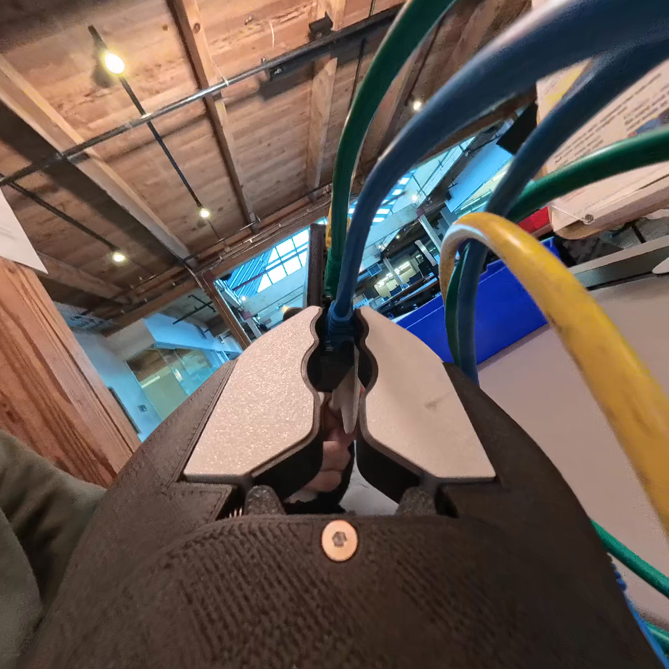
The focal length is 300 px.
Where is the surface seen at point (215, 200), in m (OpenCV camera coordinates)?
(-1.694, -1.913, 4.317)

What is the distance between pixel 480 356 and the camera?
442 millimetres

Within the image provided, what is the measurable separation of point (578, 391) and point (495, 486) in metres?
0.259

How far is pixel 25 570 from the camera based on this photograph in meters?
0.253

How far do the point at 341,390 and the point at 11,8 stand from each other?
310.9 cm

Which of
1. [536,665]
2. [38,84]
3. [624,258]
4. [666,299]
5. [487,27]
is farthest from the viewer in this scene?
[487,27]

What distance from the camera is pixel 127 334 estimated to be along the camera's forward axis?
496.0 cm

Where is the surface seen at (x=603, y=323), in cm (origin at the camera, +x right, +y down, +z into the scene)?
(3.9, -0.2, 4.3)

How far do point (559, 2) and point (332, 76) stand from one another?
4108 millimetres

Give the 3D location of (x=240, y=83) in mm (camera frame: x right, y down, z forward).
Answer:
(-915, -2454, 2933)

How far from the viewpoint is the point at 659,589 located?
10.9 centimetres

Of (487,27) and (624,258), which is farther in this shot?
(487,27)

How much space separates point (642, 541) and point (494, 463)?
13.8cm

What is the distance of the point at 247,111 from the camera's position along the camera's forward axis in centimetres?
330.2

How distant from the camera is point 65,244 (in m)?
3.583

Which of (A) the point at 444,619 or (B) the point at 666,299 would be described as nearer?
(A) the point at 444,619

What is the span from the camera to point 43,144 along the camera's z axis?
2.468 metres

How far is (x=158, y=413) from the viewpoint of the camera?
5060 millimetres

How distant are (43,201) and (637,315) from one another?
13.926 feet

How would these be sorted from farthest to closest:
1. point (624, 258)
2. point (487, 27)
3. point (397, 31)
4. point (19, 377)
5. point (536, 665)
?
point (487, 27)
point (19, 377)
point (624, 258)
point (397, 31)
point (536, 665)

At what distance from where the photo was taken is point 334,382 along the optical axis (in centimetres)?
18.3

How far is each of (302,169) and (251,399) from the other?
216.73 inches
